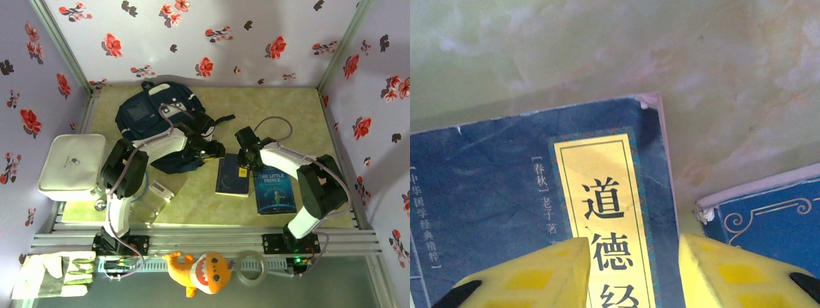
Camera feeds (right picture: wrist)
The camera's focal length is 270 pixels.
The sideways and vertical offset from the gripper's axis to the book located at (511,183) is 5 centimeters left and 1 centimeter up.
